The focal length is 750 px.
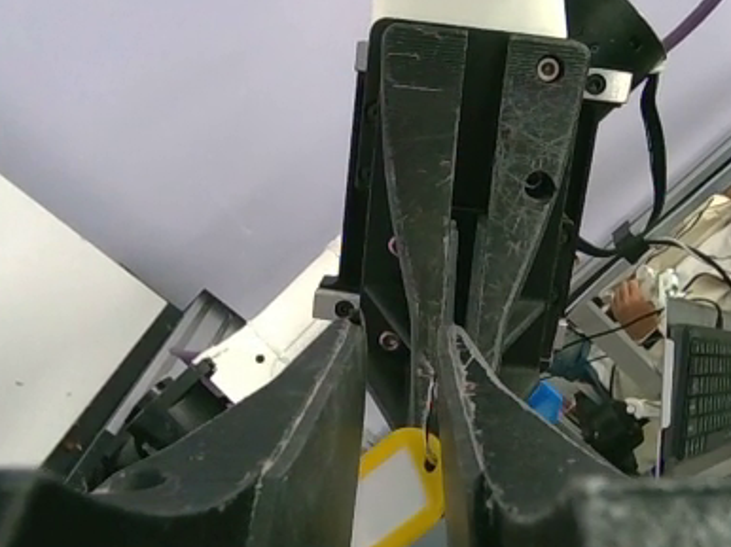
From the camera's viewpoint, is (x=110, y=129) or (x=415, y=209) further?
(x=110, y=129)

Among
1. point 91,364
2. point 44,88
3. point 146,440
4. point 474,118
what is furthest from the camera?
point 44,88

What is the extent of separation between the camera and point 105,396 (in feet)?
2.28

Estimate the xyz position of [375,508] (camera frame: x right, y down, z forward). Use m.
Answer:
(0.002, 0.047, 0.150)

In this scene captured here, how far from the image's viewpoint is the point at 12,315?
685 millimetres

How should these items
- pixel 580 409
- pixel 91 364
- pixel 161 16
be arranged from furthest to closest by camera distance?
pixel 580 409, pixel 161 16, pixel 91 364

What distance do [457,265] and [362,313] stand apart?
37 millimetres

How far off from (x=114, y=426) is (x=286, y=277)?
0.27m

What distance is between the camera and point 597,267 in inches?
30.44

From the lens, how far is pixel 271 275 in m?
0.87

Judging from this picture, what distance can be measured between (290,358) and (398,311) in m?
0.37

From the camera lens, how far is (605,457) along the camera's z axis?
1.44 metres

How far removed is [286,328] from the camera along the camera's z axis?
0.57 meters

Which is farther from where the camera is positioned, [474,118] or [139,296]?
[139,296]

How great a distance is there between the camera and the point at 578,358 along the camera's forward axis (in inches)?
65.96

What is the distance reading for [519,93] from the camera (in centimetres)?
19.1

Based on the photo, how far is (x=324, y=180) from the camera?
0.81 m

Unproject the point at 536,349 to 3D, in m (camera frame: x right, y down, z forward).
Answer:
(0.051, 0.023, 0.221)

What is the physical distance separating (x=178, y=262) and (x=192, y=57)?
23.7cm

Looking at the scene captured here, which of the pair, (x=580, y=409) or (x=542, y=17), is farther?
(x=580, y=409)

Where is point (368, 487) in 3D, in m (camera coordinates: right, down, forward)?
(0.001, 0.043, 0.152)

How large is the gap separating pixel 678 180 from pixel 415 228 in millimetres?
633

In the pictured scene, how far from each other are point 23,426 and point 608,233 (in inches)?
22.84
